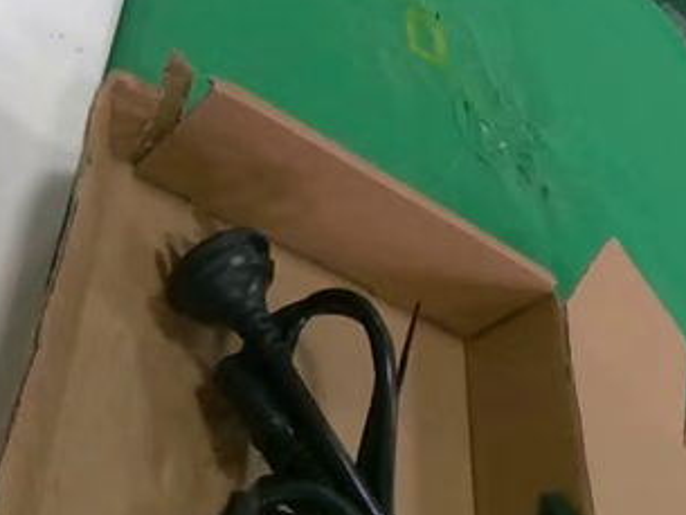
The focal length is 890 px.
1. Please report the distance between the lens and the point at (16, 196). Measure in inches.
Approximately 11.2in.
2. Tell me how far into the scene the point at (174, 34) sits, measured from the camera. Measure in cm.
The camera is 36.1cm from the point at (174, 34).
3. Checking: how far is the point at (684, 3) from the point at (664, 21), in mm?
That's roughly 3591mm.
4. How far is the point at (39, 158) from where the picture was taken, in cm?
29.7cm or so.
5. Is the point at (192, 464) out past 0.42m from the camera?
no
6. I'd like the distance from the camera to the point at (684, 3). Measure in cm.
The point at (684, 3) sits about 404.7cm away.
